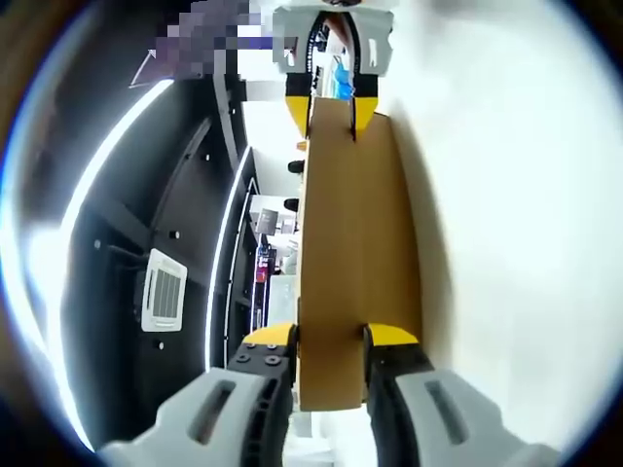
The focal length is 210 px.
Compute the depth of the vent at <163, 290> in camera coordinates. [m] No need to be exact. Number only.
Answer:
1.8
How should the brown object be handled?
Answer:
Grip gently to avoid denting it.
Calculate the distance from the vent at <163, 290> to the long brown cardboard panel at <355, 233>. [m] No need to be exact. Number only.
Answer:
2.7
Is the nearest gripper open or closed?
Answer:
Its jaws are parted, with the brown object between them.
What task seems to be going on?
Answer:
Two grippers seem to be handling a brown cardboard-like object over a white surface.
